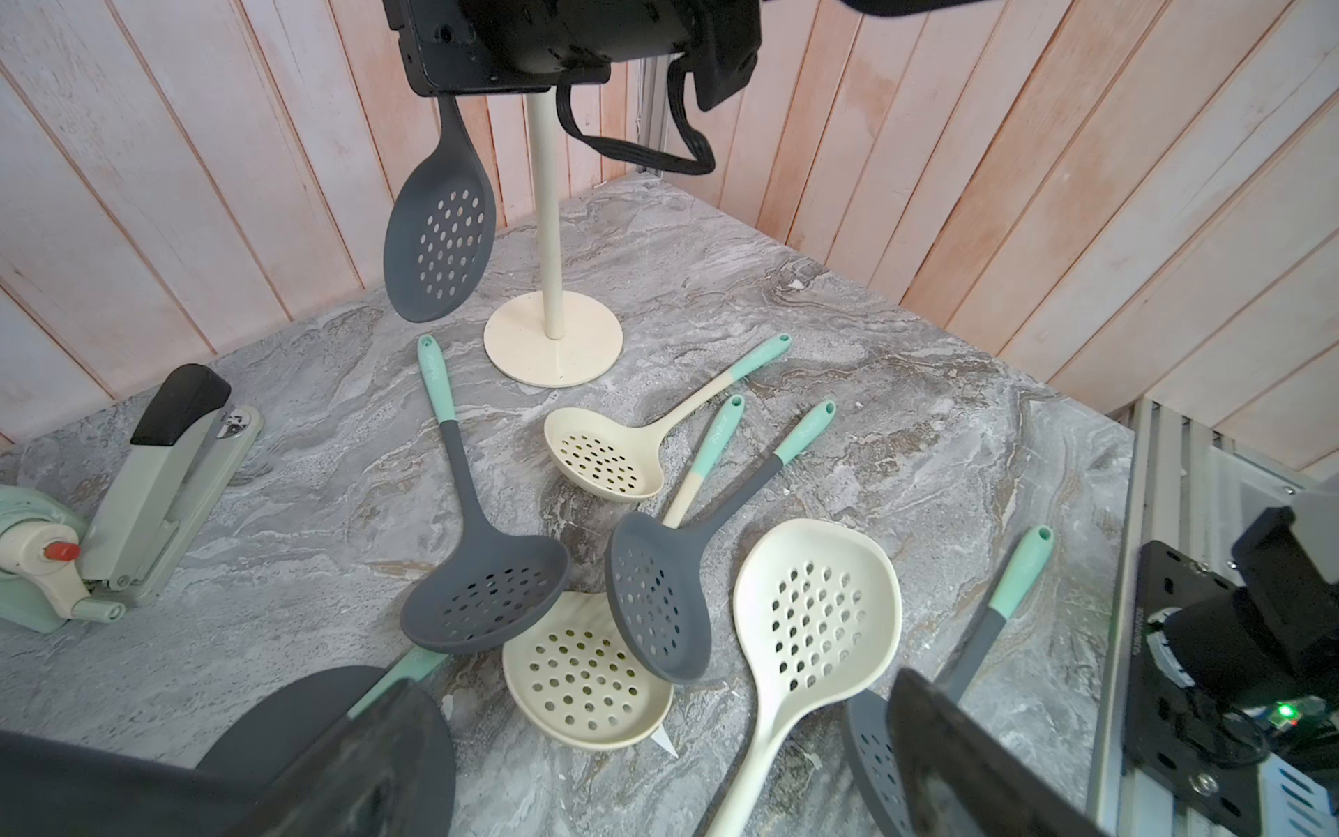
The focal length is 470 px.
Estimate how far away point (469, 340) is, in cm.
46.4
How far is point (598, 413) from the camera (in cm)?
43.0
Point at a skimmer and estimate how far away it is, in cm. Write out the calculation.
Pixel: (441, 240)
Edges: (409, 321), (473, 146)
Apparent size = sqrt((473 - 409)^2 + (321 - 146)^2) = 186 px
Real size: about 10.5 cm
Distance = focal length * real size / apparent size = 470 * 10.5 / 186 = 26.5 cm
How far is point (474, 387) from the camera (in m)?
0.430
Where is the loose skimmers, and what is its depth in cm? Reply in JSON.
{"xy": [814, 551], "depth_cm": 32.8}
